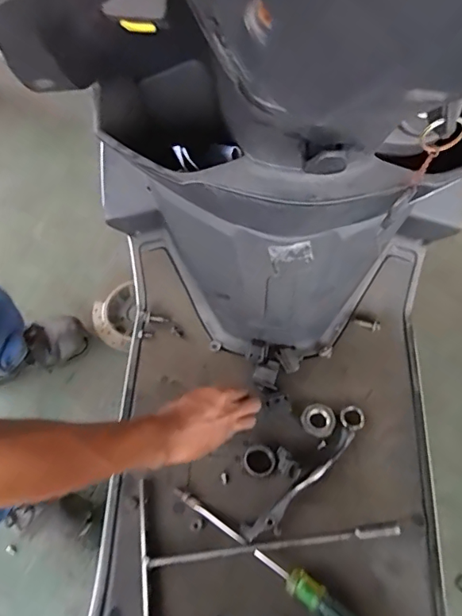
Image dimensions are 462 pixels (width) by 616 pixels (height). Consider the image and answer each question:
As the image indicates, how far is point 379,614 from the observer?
0.564m

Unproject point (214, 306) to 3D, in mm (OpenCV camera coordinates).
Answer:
(-23, -2, 693)

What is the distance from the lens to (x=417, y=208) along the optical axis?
2.050 ft

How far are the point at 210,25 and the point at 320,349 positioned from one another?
534 millimetres

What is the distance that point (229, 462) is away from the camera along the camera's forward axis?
649 millimetres

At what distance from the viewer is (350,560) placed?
0.585 meters

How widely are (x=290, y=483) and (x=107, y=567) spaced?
0.816ft

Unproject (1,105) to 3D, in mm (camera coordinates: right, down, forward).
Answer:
(-710, -625, 1503)

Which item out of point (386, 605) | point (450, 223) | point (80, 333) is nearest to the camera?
point (386, 605)

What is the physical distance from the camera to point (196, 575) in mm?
593

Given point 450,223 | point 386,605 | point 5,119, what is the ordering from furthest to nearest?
point 5,119 → point 450,223 → point 386,605

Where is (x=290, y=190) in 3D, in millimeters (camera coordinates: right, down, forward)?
(42, -83, 348)

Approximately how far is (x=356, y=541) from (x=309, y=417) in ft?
0.522

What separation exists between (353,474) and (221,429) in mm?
193

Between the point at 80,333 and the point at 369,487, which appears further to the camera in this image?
the point at 80,333

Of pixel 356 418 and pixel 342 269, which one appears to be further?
pixel 356 418

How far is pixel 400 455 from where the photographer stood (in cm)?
65.3

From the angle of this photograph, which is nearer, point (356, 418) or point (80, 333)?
point (356, 418)

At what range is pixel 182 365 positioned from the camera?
2.364 ft

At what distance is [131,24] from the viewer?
322 millimetres

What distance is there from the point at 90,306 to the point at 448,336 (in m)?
0.895

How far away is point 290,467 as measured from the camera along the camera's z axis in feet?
2.057

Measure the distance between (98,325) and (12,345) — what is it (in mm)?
213
